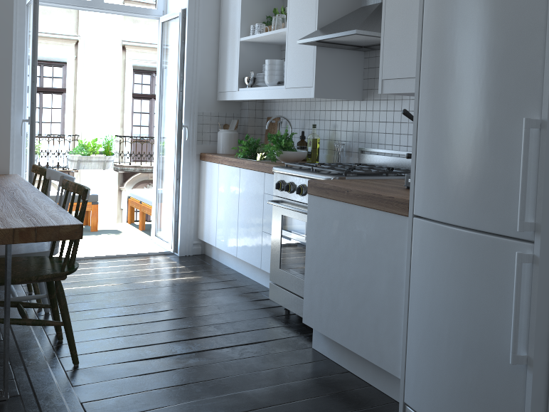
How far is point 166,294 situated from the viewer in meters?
4.22

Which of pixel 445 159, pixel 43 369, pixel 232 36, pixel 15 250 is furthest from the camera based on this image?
pixel 232 36

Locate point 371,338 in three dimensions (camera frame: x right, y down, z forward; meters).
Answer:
(0.42, 0.57, 2.77)

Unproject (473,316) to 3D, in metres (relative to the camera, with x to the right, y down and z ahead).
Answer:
(0.69, 0.38, 2.20)

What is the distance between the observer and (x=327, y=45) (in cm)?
394

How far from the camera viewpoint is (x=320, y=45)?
3917 millimetres

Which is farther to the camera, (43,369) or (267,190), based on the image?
(267,190)

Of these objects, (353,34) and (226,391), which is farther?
(353,34)

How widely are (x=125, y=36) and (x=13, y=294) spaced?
35.0 ft

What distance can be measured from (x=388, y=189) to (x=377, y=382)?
855mm

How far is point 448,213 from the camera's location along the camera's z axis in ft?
7.49

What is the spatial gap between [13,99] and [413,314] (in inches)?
135

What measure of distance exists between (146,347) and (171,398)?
24.2 inches

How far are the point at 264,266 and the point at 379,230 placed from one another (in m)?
1.77

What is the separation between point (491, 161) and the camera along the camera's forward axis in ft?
6.88

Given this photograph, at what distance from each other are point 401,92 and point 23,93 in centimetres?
295

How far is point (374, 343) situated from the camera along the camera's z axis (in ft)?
9.04

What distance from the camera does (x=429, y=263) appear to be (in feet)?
7.87

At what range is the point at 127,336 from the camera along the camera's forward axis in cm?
341

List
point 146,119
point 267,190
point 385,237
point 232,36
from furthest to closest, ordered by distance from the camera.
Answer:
point 146,119
point 232,36
point 267,190
point 385,237

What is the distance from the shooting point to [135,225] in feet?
22.2

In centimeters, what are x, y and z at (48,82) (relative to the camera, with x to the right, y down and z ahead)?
(-458, -250, 1260)

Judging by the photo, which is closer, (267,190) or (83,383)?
(83,383)
